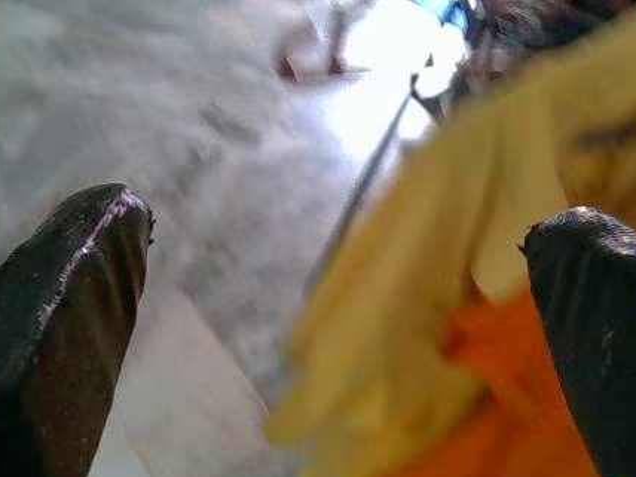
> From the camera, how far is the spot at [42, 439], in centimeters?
Around 6.3 cm
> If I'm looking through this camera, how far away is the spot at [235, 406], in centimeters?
Around 98.9 cm
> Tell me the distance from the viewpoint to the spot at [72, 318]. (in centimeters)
Around 7.0 cm
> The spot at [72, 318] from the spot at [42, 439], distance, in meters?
Around 0.013 m
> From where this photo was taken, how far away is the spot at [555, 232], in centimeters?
Around 9.7 cm
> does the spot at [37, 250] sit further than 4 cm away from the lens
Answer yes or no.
Yes
